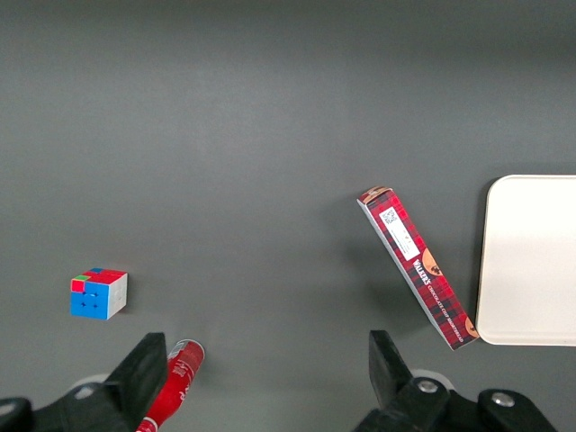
Input: Does the end effector need a leftward or rightward shift to align with the puzzle cube? Reply in plain English.
Output: Should be left.
Input: hmm, the white label at pixel [389, 216]... left of my hand or right? Reply in plain English.
Output: right
Input: Going 20 centimeters along the direction the fingers point: short of the red bottle still?
Output: Yes
Input: Sideways adjustment for the red bottle? Reply in plain English.
Output: 13.6 centimeters to the left to line up with the red bottle.
Input: Give me the depth of the puzzle cube. Reply in plain English.
Output: Looks like 48.0 centimeters.
Input: how much up/down does the arm need to go, in the gripper's own frame, to face the red bottle straight on
Reply in plain English.
Output: Go 19.6 centimeters down.
